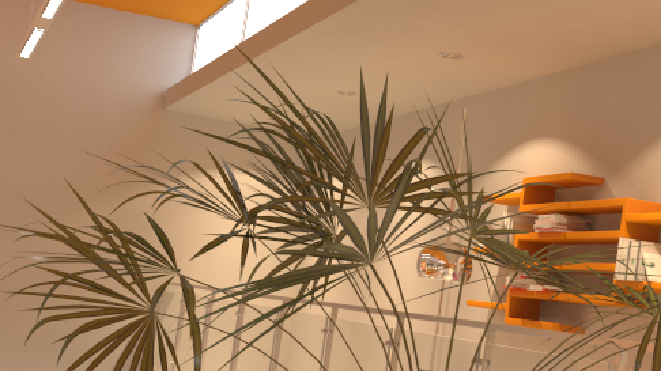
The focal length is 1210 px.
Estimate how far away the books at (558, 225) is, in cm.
723.6
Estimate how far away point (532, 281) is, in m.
7.466
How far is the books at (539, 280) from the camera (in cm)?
746.1
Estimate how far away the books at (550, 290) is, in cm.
717.9
